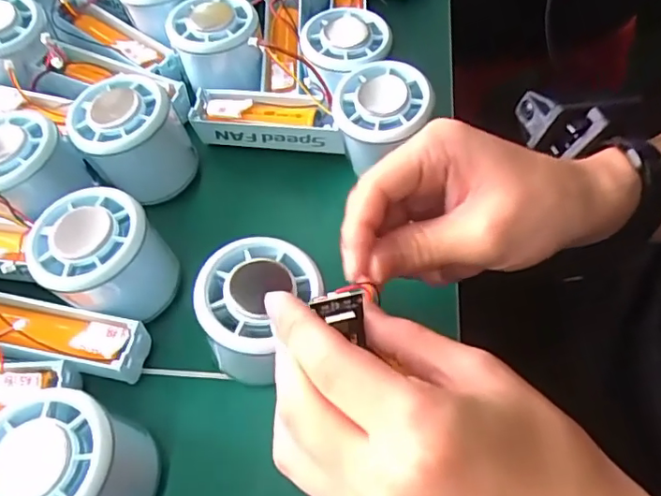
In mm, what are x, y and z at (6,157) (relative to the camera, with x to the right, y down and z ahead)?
(-170, -47, 302)

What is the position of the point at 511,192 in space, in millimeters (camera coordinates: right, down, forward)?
(80, -25, 243)

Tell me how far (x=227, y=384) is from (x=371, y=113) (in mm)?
167

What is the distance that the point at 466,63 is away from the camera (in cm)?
87.8

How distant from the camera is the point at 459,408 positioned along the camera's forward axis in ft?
0.588

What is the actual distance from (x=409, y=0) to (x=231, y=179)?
0.223 meters

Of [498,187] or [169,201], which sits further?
[169,201]

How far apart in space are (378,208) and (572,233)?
0.093 m

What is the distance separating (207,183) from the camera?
1.237 ft

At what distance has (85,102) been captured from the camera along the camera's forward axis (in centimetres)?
32.9

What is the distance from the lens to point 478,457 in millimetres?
174

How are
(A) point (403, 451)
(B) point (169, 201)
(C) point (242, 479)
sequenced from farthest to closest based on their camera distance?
(B) point (169, 201) → (C) point (242, 479) → (A) point (403, 451)

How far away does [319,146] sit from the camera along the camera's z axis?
35.1 cm

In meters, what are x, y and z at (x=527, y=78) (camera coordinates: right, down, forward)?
(0.340, -0.293, 0.944)

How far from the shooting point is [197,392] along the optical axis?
11.76 inches

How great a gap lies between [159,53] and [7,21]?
92mm

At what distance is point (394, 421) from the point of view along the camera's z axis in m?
0.177

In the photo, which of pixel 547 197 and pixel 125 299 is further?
pixel 125 299

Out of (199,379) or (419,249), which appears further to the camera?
(199,379)

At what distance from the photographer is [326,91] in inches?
13.26

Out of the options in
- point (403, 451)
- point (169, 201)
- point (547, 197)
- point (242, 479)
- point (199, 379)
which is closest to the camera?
point (403, 451)

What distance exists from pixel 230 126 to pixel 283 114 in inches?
1.34

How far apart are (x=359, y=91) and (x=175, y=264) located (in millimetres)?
144
